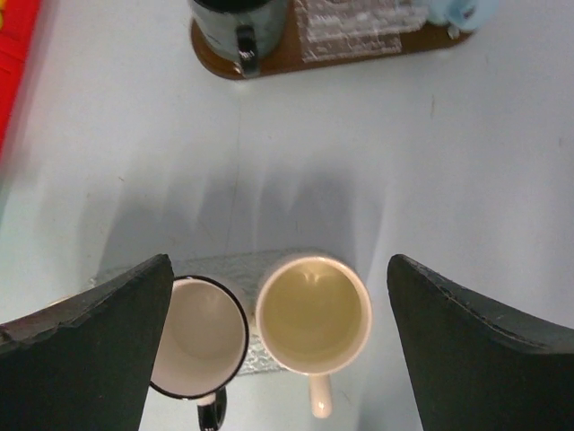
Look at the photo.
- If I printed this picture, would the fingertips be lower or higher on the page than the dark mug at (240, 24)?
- In the picture, the fingertips appear lower than the dark mug at (240, 24).
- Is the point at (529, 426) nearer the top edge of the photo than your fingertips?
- No.
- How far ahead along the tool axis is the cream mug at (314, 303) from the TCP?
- 8.9 centimetres forward.
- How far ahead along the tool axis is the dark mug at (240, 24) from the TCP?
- 23.4 centimetres forward.
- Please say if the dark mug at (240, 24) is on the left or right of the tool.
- Left, judging by the image.
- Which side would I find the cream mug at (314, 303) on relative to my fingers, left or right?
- I'm going with right.
